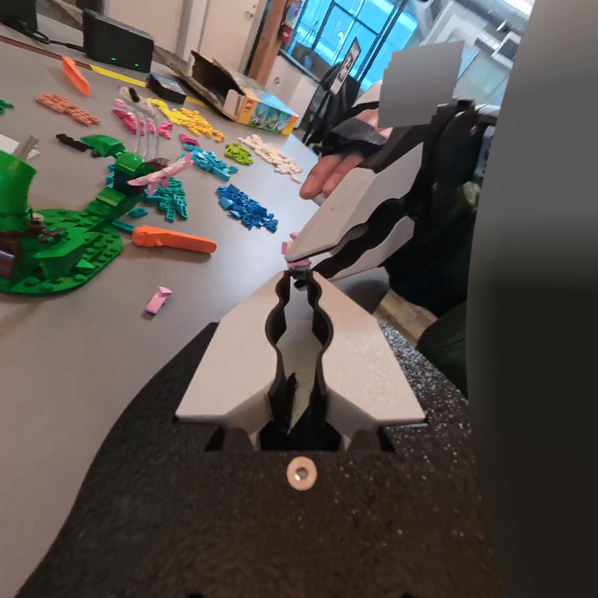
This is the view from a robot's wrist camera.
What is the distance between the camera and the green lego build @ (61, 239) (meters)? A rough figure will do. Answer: 0.15
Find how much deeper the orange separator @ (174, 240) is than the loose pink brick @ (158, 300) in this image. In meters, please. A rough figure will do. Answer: 0.04
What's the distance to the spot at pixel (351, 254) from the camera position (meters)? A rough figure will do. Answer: 0.16
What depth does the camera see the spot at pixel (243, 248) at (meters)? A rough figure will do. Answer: 0.31
